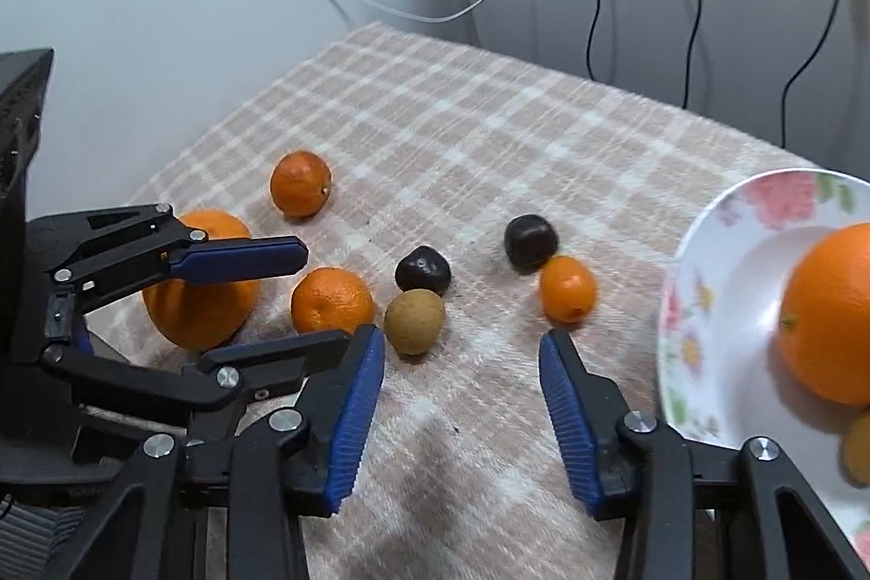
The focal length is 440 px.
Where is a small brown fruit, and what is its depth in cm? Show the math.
Location: (412, 318)
Edges: (402, 354), (424, 289)
Size in pixels = sqrt((424 - 402)^2 + (354 - 289)^2) = 69 px
Actual size ≈ 2.9 cm
Depth = focal length * actual size / size in pixels = 440 * 2.9 / 69 = 18.5 cm
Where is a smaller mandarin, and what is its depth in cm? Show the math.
Location: (569, 290)
Edges: (568, 256), (568, 323)
Size in pixels = 323 - 256 = 67 px
Actual size ≈ 2.7 cm
Depth = focal length * actual size / size in pixels = 440 * 2.7 / 67 = 17.7 cm
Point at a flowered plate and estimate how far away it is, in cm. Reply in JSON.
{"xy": [727, 388], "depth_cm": 12.7}
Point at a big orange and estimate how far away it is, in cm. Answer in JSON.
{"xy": [197, 318], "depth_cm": 17.5}
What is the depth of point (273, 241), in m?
0.169
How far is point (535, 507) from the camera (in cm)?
12.8
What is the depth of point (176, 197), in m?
0.303
